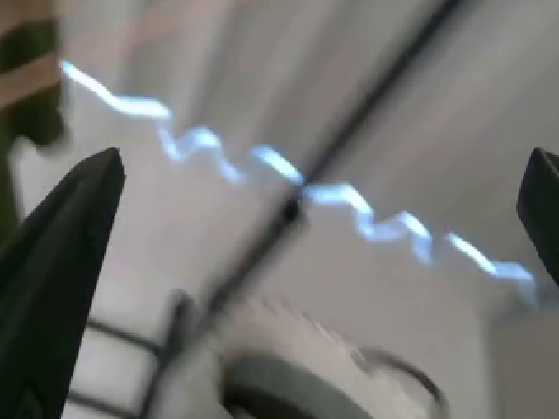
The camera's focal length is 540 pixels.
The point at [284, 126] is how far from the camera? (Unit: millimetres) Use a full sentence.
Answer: The distance from the camera to the point at [284, 126] is 1322 mm.
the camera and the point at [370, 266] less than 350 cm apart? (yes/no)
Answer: yes
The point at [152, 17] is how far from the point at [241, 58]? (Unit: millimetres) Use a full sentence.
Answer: The real-world distance between the point at [241, 58] and the point at [152, 17] is approximately 212 mm.
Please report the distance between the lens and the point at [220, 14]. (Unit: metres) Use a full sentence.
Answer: Measured from the camera, the point at [220, 14] is 1.058 m away.
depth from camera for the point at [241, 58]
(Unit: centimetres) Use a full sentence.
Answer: From the viewpoint of this photo, the point at [241, 58] is 115.8 cm away.
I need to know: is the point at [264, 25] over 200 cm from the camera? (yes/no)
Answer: no
